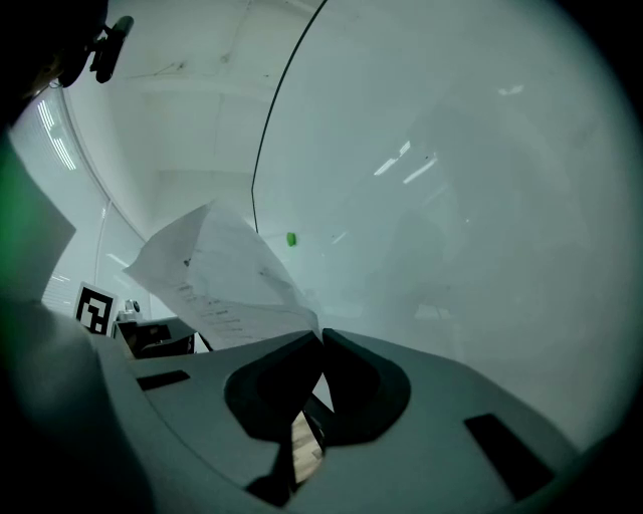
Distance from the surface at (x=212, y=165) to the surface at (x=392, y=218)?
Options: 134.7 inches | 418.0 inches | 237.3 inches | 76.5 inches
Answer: 134.7 inches
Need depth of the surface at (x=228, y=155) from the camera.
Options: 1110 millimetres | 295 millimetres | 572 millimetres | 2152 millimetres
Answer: 2152 millimetres
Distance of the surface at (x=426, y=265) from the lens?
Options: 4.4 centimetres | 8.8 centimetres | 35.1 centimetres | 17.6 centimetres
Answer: 8.8 centimetres
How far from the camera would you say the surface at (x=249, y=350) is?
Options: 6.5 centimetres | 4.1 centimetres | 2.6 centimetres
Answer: 6.5 centimetres
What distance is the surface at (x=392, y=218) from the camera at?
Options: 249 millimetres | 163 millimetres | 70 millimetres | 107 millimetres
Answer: 107 millimetres
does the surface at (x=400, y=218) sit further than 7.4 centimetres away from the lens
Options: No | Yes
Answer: Yes
